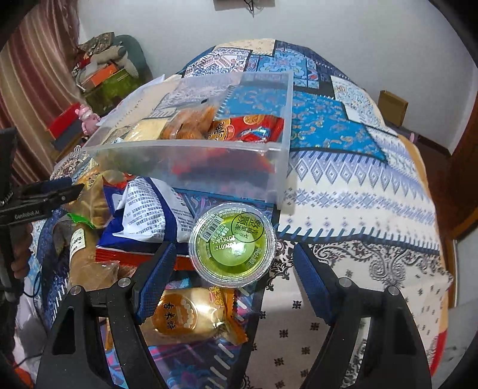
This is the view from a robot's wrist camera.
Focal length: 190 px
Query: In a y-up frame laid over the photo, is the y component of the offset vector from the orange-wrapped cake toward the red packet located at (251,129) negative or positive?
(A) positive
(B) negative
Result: (A) positive
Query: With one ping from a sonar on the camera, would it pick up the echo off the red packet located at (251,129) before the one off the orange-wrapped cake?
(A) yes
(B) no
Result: (B) no
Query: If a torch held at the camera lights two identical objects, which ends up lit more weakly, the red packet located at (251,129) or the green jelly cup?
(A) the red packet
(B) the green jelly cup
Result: (A) the red packet
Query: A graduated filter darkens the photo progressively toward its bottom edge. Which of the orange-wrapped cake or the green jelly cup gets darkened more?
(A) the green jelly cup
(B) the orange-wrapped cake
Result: (B) the orange-wrapped cake
